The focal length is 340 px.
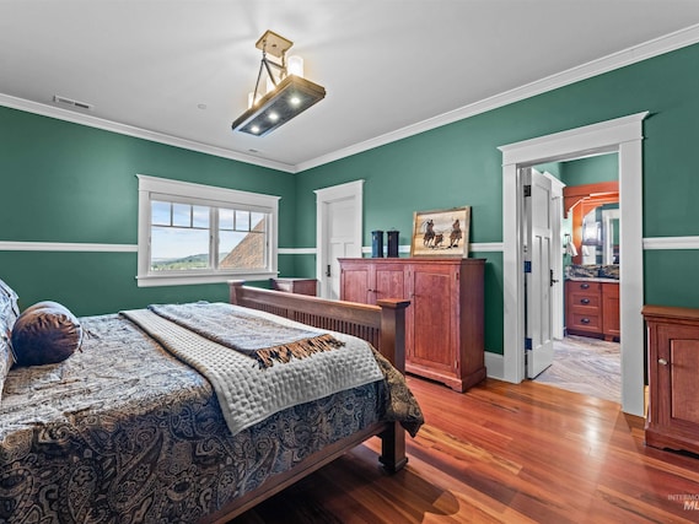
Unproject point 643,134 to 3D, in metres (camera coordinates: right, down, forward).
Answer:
(2.08, -0.91, 2.50)

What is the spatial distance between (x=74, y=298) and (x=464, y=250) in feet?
12.9

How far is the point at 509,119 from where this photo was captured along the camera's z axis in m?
3.14

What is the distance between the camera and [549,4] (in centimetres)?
204

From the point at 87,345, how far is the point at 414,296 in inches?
97.8

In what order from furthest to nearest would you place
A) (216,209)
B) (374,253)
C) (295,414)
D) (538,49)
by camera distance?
(216,209) > (374,253) > (538,49) > (295,414)

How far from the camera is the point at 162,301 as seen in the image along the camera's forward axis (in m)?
3.90

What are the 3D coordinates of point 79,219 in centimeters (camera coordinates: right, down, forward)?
(-277, -44, 333)

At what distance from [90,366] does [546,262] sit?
386cm

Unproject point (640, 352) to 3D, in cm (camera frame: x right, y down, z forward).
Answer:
(205, 64, 248)

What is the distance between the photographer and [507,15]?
212 cm

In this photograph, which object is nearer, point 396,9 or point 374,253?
point 396,9

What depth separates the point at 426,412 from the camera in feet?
8.25

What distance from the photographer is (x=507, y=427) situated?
2.31 meters

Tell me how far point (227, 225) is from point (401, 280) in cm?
265

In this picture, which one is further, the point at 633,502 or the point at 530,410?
the point at 530,410

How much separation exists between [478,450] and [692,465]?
3.64 ft

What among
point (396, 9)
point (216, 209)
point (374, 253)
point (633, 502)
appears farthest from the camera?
point (216, 209)

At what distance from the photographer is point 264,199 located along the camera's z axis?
493 cm

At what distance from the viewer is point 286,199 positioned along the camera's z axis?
5.26m

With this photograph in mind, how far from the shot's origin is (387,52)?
8.07ft

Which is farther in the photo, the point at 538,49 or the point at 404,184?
the point at 404,184

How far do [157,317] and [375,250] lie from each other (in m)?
2.21
